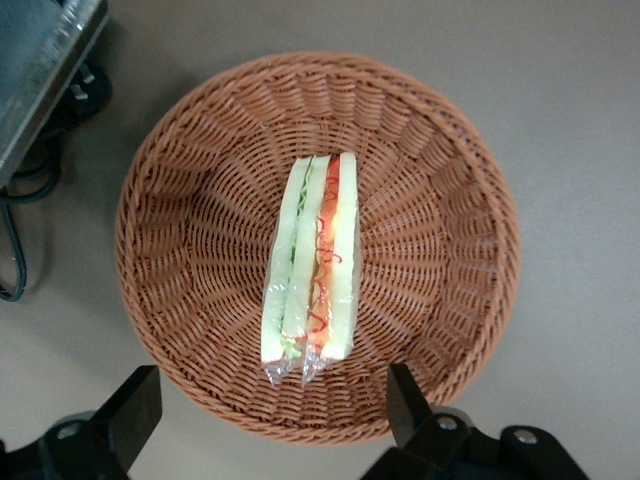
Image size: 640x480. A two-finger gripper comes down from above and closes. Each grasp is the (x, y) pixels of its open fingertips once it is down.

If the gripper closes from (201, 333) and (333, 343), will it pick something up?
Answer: No

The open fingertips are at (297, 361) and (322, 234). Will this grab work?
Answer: No

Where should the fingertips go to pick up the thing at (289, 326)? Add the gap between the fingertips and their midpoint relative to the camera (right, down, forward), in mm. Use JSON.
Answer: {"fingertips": [[240, 292], [378, 307]], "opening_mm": 83, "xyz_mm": [-8, 33, 232]}

